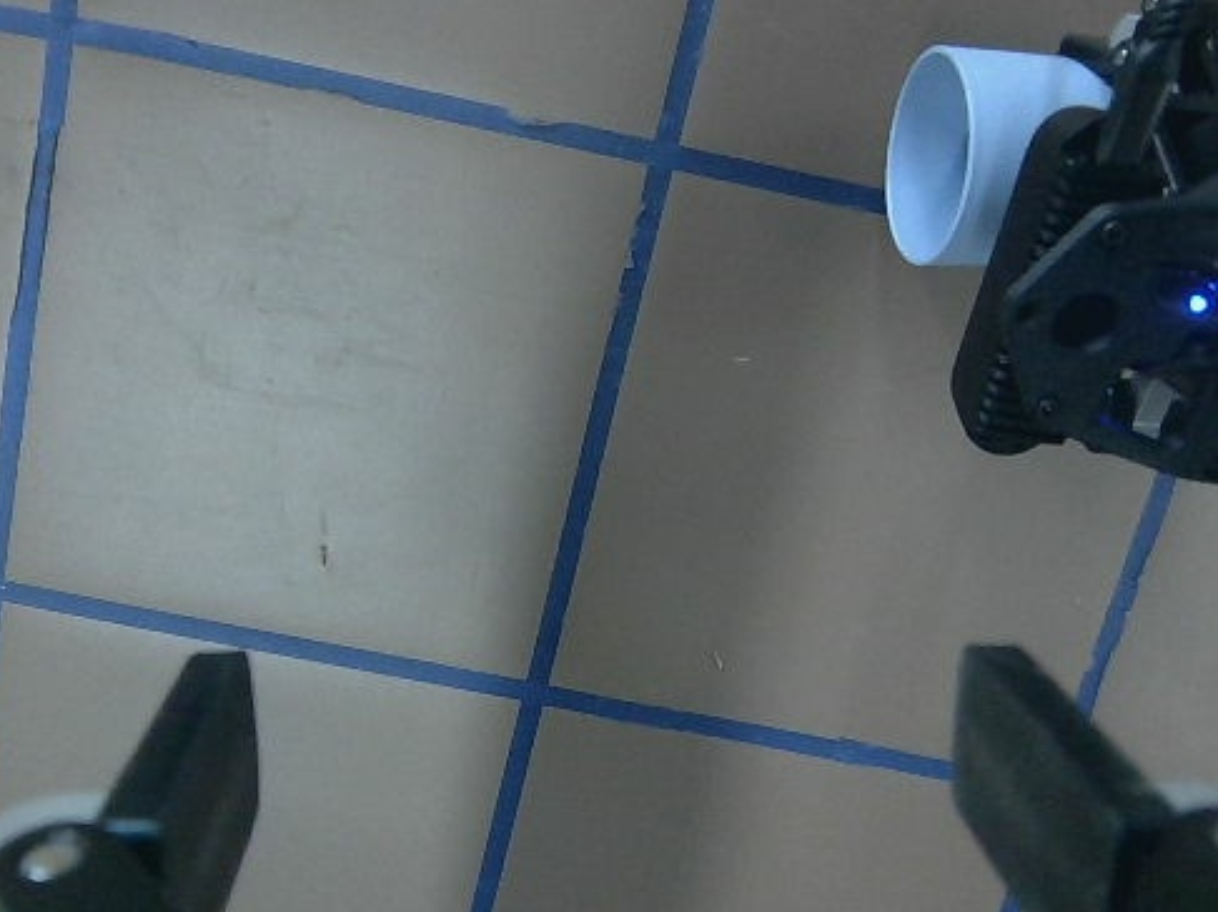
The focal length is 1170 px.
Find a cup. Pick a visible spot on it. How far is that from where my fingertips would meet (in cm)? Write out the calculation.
Where the fingertips would meet: pixel (603, 671), depth ≈ 15.9 cm
Cup: pixel (968, 114), depth ≈ 36.8 cm
Ahead = object depth - fingertip depth = 36.8 - 15.9 = 20.9 cm
Right of the fingertips ≈ 13.0 cm
Down from the fingertips ≈ -12.4 cm
Distance = √(ahead² + right² + down²) = √(20.9² + 13.0² + (-12.4)²) = 27.6 cm
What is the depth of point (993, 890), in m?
0.538
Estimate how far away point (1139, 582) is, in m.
0.502
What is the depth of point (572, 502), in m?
0.493
